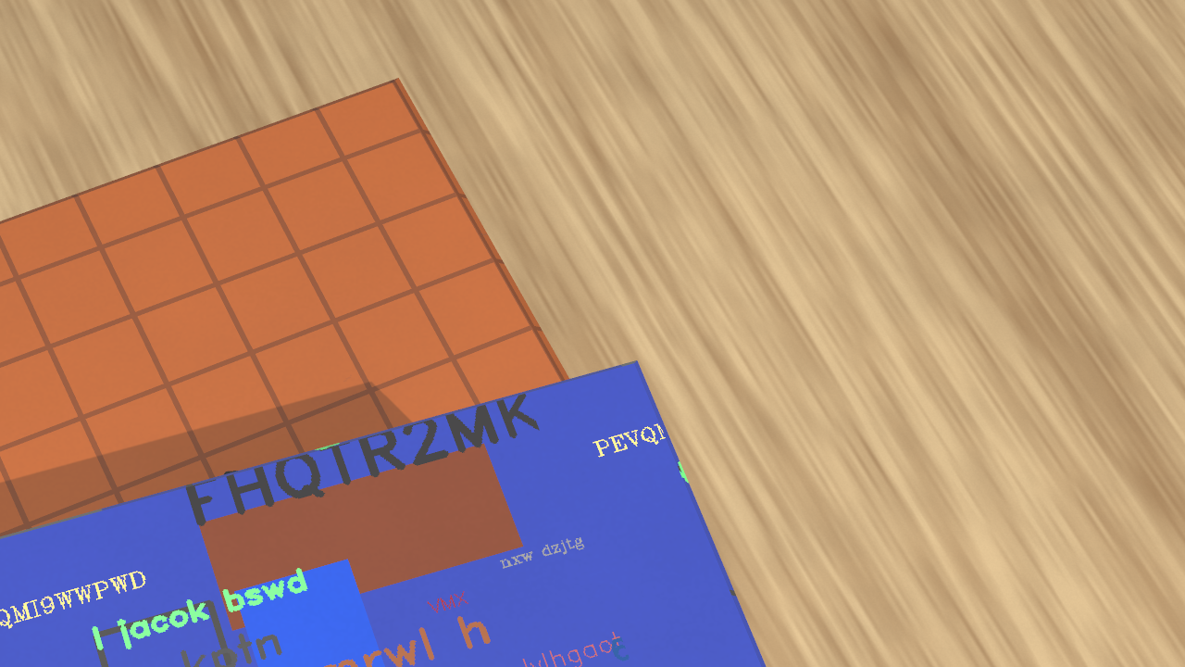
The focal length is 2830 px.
The z-distance from the camera to point (752,539) is 121.7 centimeters.
Comparing point (207,550) and point (272,450), the more distant object is point (272,450).
The depth of point (736,660) is 37.4 centimeters.
